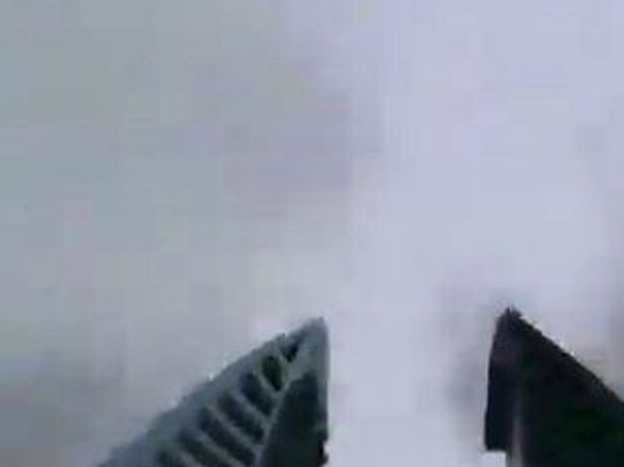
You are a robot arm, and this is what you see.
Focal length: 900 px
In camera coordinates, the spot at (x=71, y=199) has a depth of 18.8 cm.
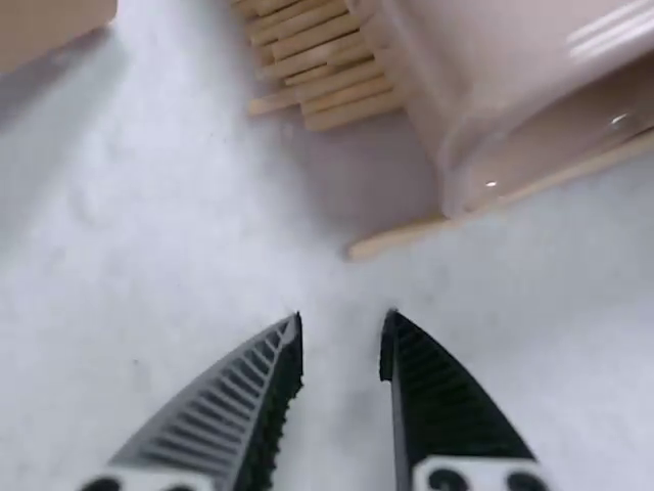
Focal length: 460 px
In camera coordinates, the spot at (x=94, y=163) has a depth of 17.4 cm.
